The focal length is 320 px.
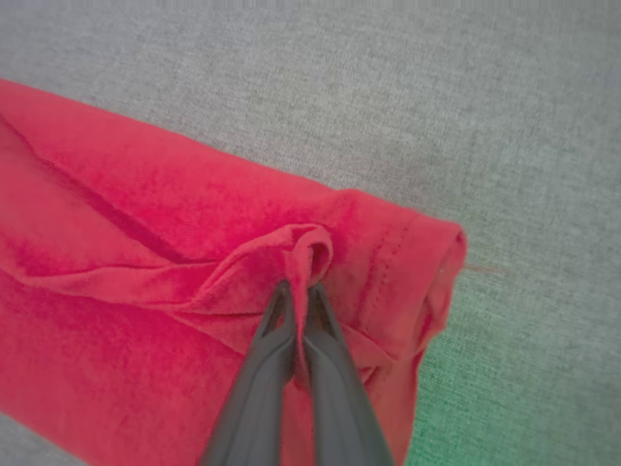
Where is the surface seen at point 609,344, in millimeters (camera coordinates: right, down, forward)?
(97, 36, 105)

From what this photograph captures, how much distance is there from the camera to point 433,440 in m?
0.100

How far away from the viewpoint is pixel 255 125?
0.425 ft

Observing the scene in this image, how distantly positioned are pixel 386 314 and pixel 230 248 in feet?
0.182

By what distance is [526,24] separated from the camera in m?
0.145

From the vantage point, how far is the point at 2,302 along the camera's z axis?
116mm

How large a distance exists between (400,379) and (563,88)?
0.438 ft

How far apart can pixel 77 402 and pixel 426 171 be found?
5.94 inches

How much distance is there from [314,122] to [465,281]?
3.20 inches

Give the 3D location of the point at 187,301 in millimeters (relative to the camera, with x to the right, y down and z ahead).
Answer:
(-41, 23, 105)

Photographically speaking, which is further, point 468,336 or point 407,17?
point 407,17

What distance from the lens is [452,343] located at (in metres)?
0.106

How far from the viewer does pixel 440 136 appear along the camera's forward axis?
12.6 centimetres

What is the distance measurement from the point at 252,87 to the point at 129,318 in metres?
0.105

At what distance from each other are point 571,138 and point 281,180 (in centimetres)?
11.3

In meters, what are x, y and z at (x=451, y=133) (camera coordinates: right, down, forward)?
(0.054, -0.039, 0.126)

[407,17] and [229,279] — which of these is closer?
[229,279]

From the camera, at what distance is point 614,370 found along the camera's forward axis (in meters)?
0.102

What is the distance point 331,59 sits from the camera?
138 mm

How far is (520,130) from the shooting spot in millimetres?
126
